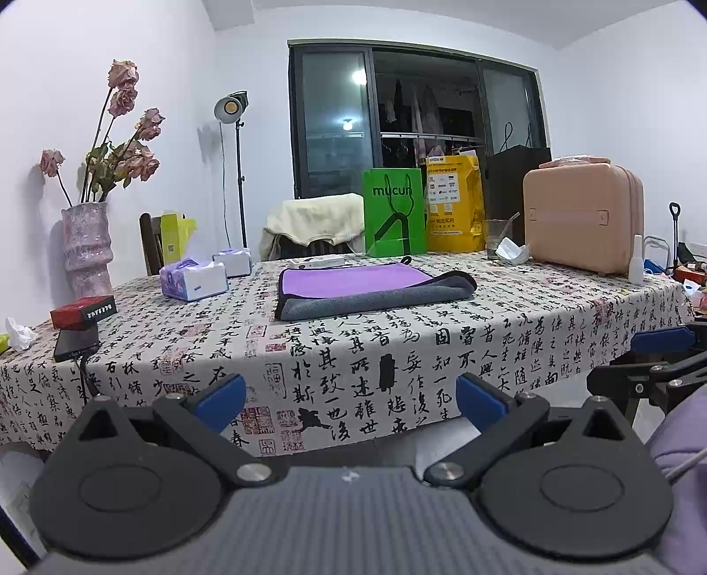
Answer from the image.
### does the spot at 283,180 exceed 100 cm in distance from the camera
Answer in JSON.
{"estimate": true}

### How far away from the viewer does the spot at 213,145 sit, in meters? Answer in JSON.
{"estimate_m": 1.889}

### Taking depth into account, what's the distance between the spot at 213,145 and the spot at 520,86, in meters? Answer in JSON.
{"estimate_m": 2.821}

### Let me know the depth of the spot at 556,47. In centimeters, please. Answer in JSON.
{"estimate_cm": 225.0}

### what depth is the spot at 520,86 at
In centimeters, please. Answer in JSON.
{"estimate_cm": 243.9}

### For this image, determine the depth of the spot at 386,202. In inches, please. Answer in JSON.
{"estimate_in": 37.8}

